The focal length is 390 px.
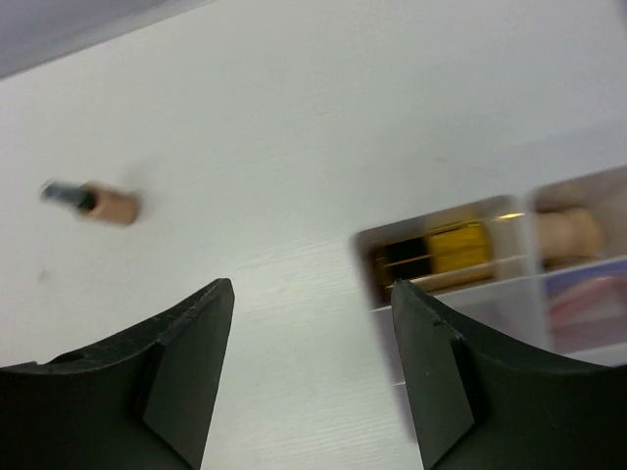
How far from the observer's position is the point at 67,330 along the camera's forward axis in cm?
41.0

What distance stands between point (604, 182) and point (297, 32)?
1.008ft

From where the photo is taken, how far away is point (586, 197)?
27.3 centimetres

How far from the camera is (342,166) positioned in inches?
14.43

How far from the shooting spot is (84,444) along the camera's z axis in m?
0.060

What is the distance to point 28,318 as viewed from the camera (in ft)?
1.384

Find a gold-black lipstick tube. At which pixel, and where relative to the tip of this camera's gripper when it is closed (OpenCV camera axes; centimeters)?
(440, 250), offset (9.5, -0.9, 13.4)

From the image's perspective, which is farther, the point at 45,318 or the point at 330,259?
the point at 45,318

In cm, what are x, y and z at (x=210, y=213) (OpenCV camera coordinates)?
(-10.1, -2.0, 39.0)

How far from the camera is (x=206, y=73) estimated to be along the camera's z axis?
41.1 centimetres

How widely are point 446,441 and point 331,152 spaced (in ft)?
1.015

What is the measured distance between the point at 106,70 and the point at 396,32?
326 millimetres

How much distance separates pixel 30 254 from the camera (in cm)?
43.2

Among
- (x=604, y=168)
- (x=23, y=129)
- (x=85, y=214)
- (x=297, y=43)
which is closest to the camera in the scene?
(x=604, y=168)

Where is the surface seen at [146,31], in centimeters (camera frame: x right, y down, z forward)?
(-18.6, -22.9, 43.4)

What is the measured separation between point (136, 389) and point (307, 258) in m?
0.292

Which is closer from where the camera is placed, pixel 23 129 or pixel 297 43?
pixel 297 43

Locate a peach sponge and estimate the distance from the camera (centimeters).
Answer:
(569,233), 25.9 centimeters

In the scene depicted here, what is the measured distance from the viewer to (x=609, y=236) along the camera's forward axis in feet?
0.941
